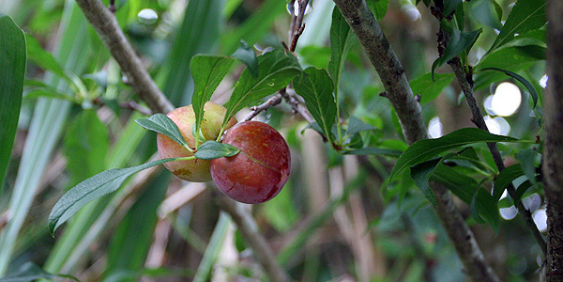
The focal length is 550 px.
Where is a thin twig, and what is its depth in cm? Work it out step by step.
Location: (494, 148)
Endpoints: (452, 59), (544, 253)
Size in the image = sqrt((544 - 452)**2 + (253 - 59)**2) = 215 px
Real size ~ 10.5 cm
Distance = focal length * real size / size in the image = 550 * 10.5 / 215 = 26.9 cm
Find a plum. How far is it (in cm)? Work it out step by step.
Location: (252, 164)
Endpoints: (237, 200), (268, 125)
Size in the image = sqrt((268 - 237)**2 + (200 - 125)**2) = 81 px
Real size ~ 4.1 cm
Distance = focal length * real size / size in the image = 550 * 4.1 / 81 = 27.8 cm
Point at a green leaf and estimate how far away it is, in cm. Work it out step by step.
Location: (93, 192)
Endpoints: (49, 217), (177, 158)
Size in the image = sqrt((177 - 49)**2 + (217 - 158)**2) = 141 px
Real size ~ 6.5 cm
Distance = focal length * real size / size in the image = 550 * 6.5 / 141 = 25.4 cm
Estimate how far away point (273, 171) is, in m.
0.284
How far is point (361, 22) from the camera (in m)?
0.256
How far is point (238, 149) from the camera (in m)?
0.271
